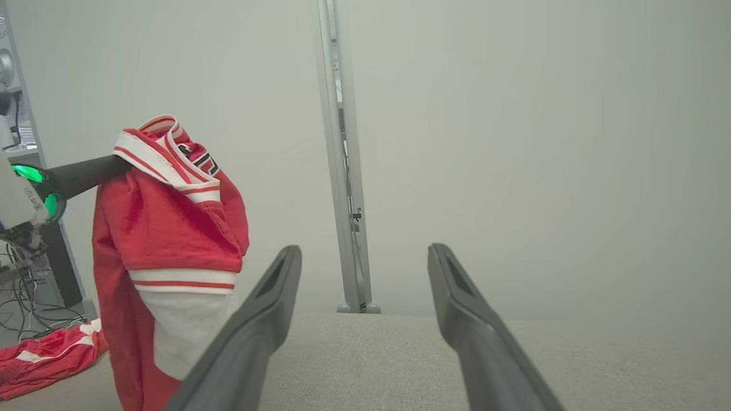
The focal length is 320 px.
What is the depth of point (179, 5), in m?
0.749
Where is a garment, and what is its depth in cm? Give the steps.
Location: (170, 226)
Edge pixels: (94, 276), (241, 268)
Span in the image = sqrt((241 - 94)**2 + (276 - 268)**2) = 147 px
Real span ~ 11.7 cm
Distance = focal length * real span / span in the image = 320 * 11.7 / 147 = 25.5 cm
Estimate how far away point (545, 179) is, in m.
0.656
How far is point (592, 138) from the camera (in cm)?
61.5
